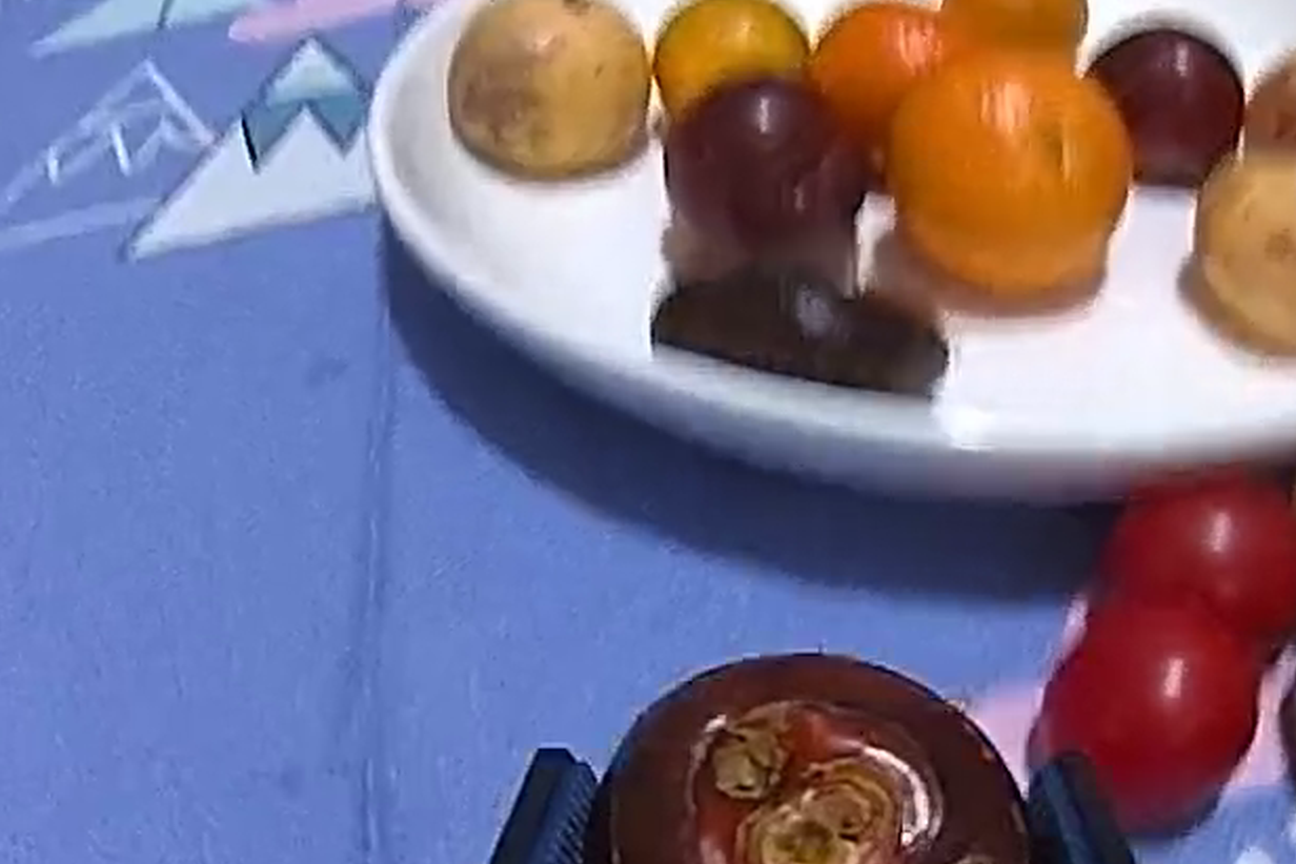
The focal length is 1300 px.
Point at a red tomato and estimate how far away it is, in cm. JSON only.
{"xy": [1160, 692], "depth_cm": 16.5}
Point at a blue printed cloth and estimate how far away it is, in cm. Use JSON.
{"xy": [131, 595], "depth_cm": 20.4}
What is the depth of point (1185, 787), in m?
0.16
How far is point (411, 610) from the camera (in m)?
0.20
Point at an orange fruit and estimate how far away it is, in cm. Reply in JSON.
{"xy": [1008, 150], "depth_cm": 22.5}
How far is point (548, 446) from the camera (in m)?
0.23
